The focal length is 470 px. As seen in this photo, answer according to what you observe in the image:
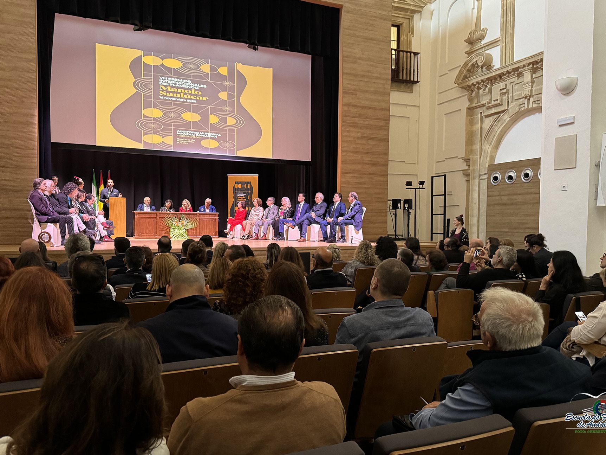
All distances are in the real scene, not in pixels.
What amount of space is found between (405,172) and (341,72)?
352 centimetres

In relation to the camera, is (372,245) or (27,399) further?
(372,245)

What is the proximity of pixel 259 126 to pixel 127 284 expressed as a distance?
729 cm

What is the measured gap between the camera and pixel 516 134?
9.91 m

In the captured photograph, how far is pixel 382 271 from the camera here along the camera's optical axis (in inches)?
81.5

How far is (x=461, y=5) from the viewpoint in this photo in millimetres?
11305

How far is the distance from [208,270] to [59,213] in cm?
485

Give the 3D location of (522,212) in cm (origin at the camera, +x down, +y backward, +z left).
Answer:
(-31, -964, -447)

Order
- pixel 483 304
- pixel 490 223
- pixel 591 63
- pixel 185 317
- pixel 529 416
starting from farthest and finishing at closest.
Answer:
pixel 490 223 > pixel 591 63 > pixel 185 317 > pixel 483 304 > pixel 529 416

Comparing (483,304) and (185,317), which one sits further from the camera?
(185,317)

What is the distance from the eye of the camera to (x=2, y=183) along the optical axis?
7.48 meters

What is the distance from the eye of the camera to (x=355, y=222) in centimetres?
920

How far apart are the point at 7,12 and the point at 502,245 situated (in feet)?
26.8

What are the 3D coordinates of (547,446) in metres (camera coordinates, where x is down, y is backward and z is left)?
(0.50, -1.09, -0.56)

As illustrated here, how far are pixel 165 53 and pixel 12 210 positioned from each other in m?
4.01

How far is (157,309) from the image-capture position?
2.61m

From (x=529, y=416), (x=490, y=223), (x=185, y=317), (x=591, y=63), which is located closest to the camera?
(x=529, y=416)

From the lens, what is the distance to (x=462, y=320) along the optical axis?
10.5ft

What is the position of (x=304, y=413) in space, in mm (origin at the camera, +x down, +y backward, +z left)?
(406, -1033, -2)

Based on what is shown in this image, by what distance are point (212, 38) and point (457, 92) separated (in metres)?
5.92

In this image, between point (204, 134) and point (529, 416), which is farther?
point (204, 134)

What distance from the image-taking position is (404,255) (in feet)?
12.9

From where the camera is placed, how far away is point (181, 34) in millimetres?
9303
